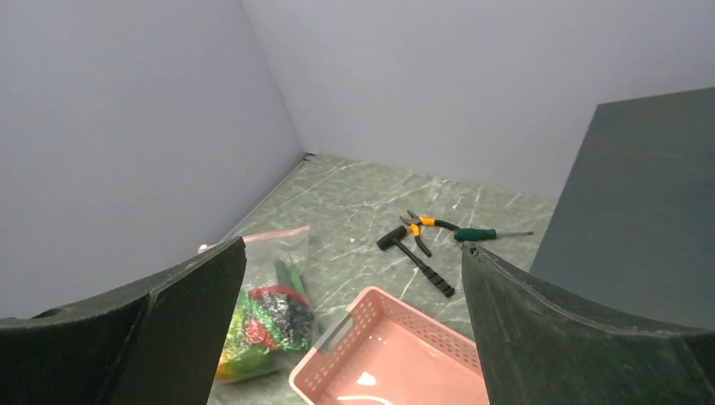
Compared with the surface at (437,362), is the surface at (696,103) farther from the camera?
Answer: no
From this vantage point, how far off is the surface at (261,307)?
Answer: roughly 70.7 cm
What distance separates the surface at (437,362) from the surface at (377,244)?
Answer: roughly 28.5 cm
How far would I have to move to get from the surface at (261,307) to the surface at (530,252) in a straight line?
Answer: roughly 53.8 cm
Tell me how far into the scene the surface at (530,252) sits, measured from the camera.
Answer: roughly 72.0 cm
